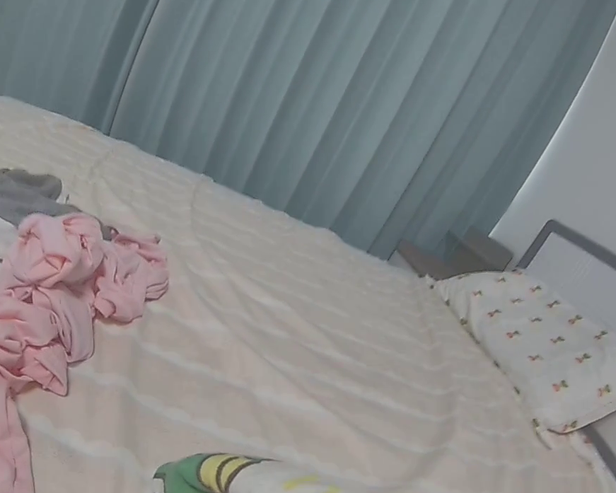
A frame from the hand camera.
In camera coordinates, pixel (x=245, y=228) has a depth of 88 centimetres.
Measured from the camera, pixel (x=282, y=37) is 123 centimetres away.
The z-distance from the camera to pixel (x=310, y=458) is 34 centimetres.
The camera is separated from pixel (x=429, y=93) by 137 centimetres.
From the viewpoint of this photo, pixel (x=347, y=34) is 127 centimetres away.
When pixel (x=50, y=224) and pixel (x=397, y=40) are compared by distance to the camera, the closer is pixel (x=50, y=224).
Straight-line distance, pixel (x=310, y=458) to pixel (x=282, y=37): 132 centimetres.
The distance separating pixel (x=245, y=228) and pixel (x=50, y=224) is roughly 57 centimetres.
